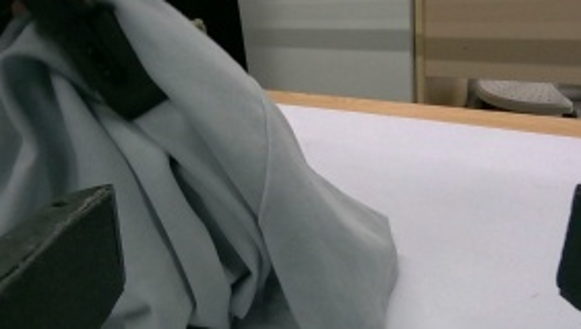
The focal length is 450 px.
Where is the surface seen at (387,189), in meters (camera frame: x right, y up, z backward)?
(0.080, -0.020, -0.367)

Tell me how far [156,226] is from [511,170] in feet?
0.960

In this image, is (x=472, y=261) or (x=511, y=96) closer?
(x=472, y=261)

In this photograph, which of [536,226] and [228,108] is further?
[536,226]

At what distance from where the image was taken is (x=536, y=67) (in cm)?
138.0

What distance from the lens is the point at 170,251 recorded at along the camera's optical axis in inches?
8.23

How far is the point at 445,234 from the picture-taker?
0.304 metres

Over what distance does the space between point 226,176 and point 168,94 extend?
0.044 metres

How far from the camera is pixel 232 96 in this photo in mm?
199

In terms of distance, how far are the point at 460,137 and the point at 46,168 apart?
0.359 meters

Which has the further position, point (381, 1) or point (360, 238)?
point (381, 1)

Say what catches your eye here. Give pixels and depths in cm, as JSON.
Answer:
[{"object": "grey garment", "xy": [203, 222], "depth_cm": 21.6}]

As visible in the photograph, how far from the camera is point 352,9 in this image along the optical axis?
1611 millimetres

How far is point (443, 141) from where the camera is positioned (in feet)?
1.410

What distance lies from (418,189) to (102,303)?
0.307 meters

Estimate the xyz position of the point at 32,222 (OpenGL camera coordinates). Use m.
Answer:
(-0.044, -0.010, -0.078)

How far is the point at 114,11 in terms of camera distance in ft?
0.629

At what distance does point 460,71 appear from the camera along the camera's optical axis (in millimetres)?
1518
